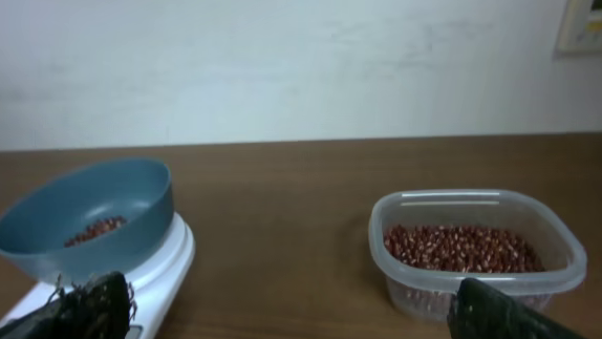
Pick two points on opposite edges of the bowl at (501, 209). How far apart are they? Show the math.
Real size: about 16.0 cm
Opposite edges: (373, 258), (583, 249)
Size in the image = sqrt((583 - 373)^2 + (258 - 249)^2) = 210 px
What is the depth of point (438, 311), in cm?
28.2
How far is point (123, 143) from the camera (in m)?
0.720
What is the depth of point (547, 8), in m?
0.499
